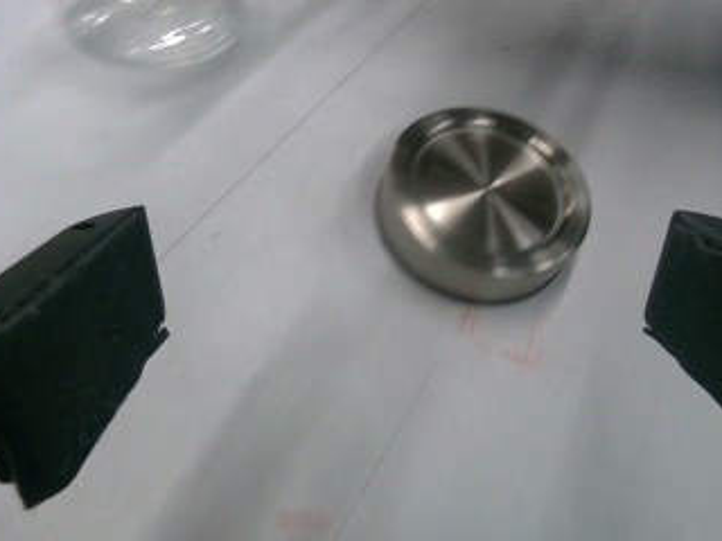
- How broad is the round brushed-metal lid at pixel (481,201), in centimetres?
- 7.0 centimetres.
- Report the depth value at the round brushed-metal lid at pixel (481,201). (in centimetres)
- 17.0 centimetres.
